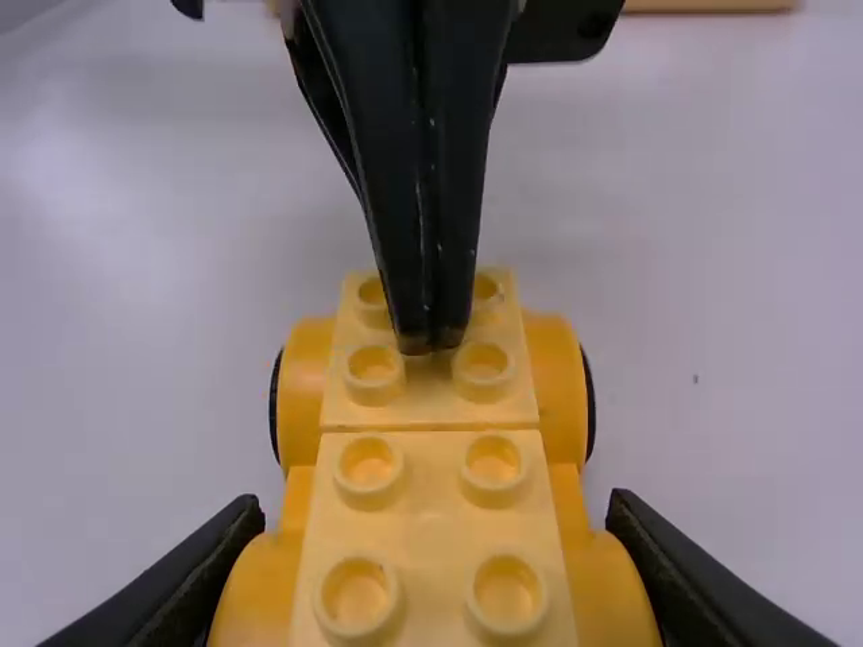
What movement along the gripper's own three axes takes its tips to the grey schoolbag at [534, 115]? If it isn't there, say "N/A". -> N/A
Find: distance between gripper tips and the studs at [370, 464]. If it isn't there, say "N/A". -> I estimate 2.7 cm.
